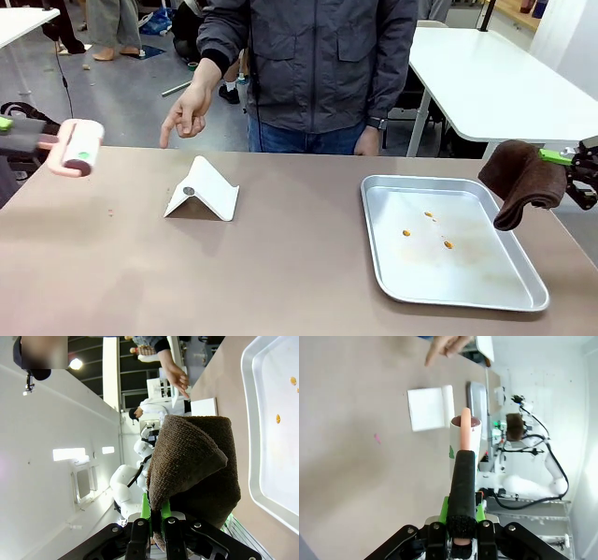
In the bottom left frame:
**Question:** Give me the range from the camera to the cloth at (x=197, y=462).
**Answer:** 128 millimetres

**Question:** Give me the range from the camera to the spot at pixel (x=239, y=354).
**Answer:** 375 millimetres

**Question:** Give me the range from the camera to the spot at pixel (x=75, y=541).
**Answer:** 2388 millimetres

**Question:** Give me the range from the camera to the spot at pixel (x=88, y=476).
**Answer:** 3354 millimetres

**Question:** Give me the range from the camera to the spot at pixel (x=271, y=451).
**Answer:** 300 millimetres

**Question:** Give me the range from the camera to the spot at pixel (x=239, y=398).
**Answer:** 430 millimetres

